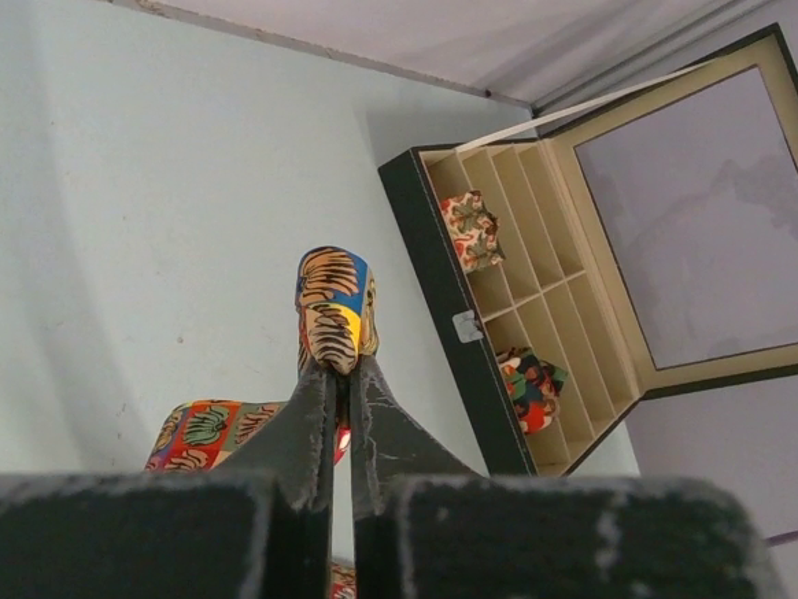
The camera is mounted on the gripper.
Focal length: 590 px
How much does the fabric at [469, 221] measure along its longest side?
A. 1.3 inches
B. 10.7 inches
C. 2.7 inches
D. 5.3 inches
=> C
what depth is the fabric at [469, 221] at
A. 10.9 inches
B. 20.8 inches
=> B
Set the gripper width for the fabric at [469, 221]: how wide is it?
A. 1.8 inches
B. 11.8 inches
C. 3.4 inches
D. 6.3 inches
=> A
